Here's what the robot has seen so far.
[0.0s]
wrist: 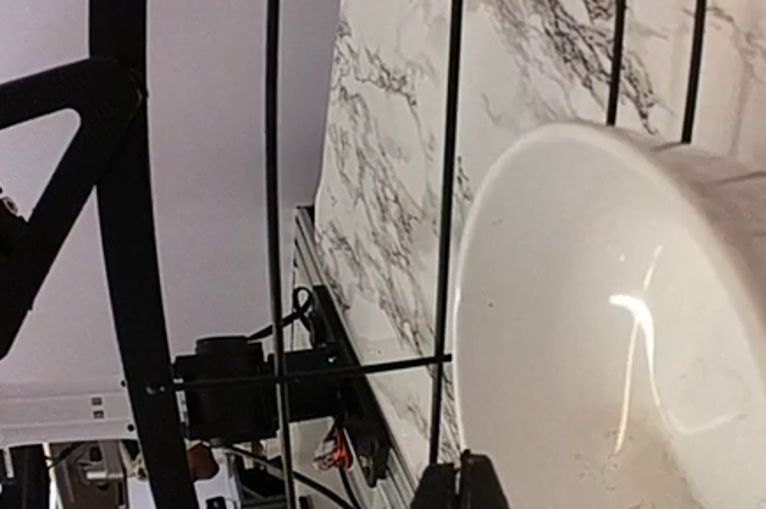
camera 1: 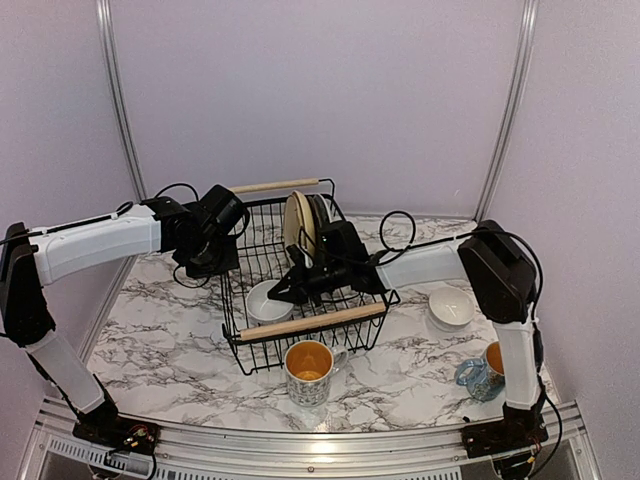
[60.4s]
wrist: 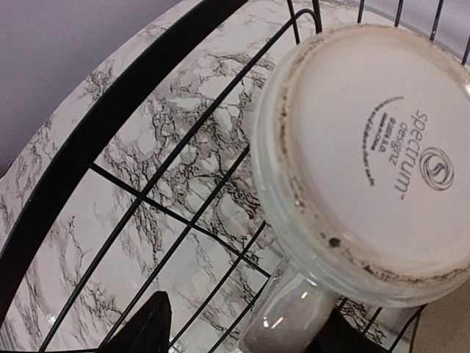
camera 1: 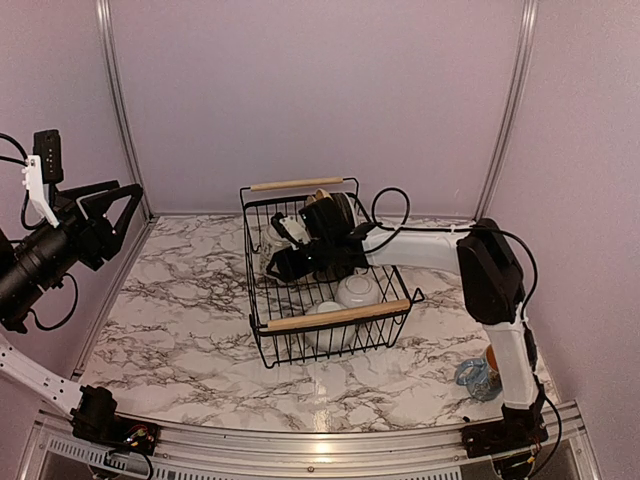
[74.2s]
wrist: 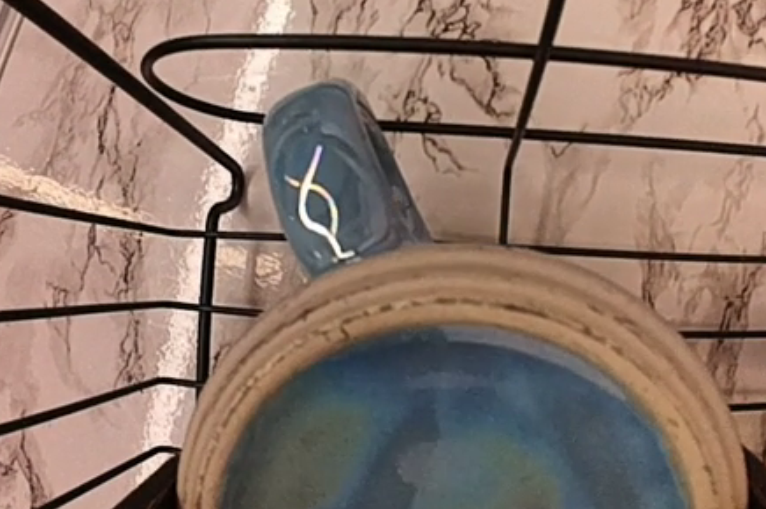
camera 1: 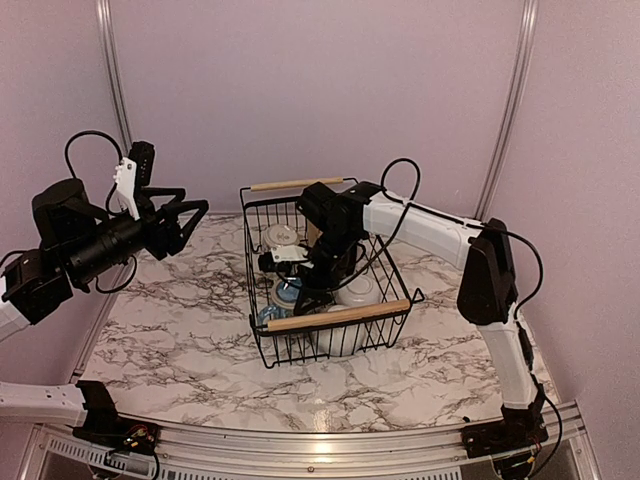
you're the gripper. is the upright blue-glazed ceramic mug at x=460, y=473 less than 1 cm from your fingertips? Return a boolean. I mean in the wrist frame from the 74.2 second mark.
False

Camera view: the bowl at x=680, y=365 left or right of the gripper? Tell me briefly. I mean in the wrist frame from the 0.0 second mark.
Pretty sure it's right.

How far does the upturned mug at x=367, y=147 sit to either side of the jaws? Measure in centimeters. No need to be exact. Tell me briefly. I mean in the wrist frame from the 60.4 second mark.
3 cm to the right.

